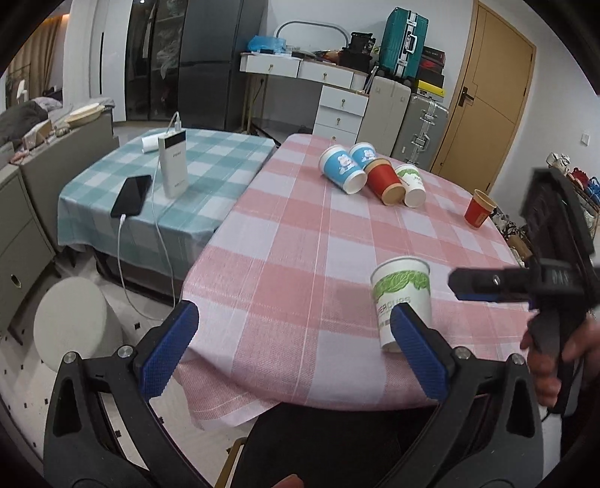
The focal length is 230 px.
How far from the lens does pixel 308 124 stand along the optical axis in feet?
7.309

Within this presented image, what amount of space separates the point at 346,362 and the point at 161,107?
9.581 feet

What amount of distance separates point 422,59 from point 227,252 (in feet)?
7.017

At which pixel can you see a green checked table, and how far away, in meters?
(203, 203), 0.499 meters

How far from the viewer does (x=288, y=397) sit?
0.563 feet

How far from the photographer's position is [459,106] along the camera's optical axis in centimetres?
167.0

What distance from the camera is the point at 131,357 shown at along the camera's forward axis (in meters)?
0.058

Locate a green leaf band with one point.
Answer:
(402, 283)

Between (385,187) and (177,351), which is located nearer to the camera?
(177,351)

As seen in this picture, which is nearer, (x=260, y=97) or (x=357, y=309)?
(x=357, y=309)

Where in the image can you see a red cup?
[478, 208]

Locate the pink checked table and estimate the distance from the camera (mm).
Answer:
[300,270], 286 mm

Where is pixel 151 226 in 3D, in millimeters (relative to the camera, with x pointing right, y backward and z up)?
(-311, -431, 20)

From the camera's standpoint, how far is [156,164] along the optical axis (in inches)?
24.93

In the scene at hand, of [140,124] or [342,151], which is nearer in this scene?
[342,151]

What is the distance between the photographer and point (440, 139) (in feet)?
4.884

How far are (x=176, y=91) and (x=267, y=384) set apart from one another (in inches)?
107.39

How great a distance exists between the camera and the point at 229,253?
0.285 metres

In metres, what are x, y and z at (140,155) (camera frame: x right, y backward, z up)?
(-0.571, -0.677, 0.298)

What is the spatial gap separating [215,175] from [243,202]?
29.2 cm

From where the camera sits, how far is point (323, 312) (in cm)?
24.6
